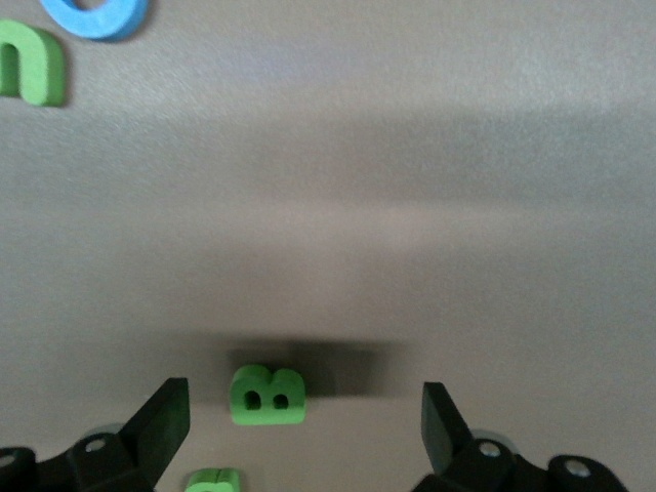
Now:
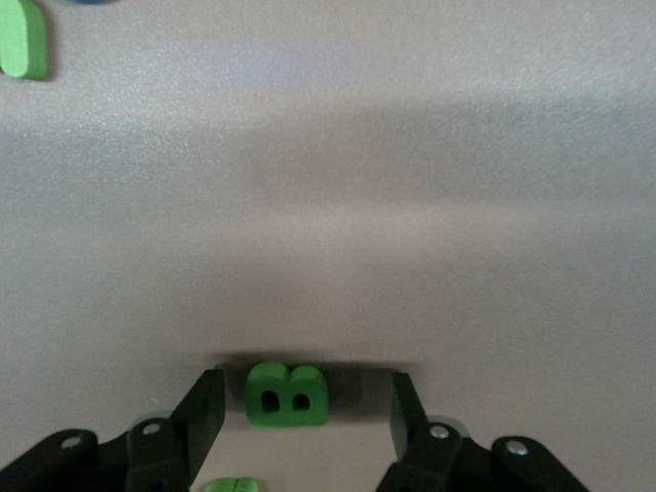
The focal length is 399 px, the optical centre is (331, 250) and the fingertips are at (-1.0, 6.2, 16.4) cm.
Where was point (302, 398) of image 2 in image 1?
[282, 398]
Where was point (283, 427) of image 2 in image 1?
[264, 423]
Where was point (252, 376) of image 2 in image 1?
[236, 378]
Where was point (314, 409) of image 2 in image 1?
[292, 408]
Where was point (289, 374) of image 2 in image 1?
[271, 376]
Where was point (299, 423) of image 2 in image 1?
[279, 420]
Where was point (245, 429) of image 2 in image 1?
[228, 424]
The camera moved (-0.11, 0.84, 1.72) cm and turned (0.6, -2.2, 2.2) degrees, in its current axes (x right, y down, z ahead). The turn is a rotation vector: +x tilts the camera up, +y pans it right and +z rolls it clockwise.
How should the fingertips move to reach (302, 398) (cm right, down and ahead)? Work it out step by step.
Same point in image 1: (282, 398)
Lens distortion: small
Corrected for the turn = (282, 398) rotated by (-0.6, 2.2, -2.2) degrees = (303, 404)
Shift in y = 404 - 398 = 6 px, too small to triangulate
Depth ≈ 14.9 cm
Right of the camera = (x - centre x) × depth / focal length = (302 - 331) × 14.9 / 399 = -1.1 cm
Down from the camera = (y - centre y) × depth / focal length = (398 - 250) × 14.9 / 399 = 5.5 cm
Offset = (right, down, depth) - fingertips = (-1.1, 5.5, 14.9) - (-1.0, 6.2, 16.4) = (-0.1, -0.7, -1.5) cm
Would closing now pinch that exact spot? yes
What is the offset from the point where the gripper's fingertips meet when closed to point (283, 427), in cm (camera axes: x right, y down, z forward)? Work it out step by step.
Same point in image 1: (264, 423)
Lens distortion: small
Corrected for the turn = (264, 423) rotated by (-0.6, 2.2, -2.2) degrees = (286, 429)
Shift in x = 286 - 283 = 3 px, too small to triangulate
Depth ≈ 14.9 cm
Right of the camera = (x - centre x) × depth / focal length = (283 - 331) × 14.9 / 399 = -1.8 cm
Down from the camera = (y - centre y) × depth / focal length = (427 - 250) × 14.9 / 399 = 6.6 cm
Offset = (right, down, depth) - fingertips = (-1.8, 6.6, 14.9) - (-1.0, 6.2, 16.4) = (-0.8, 0.4, -1.5) cm
Would closing now pinch that exact spot? yes
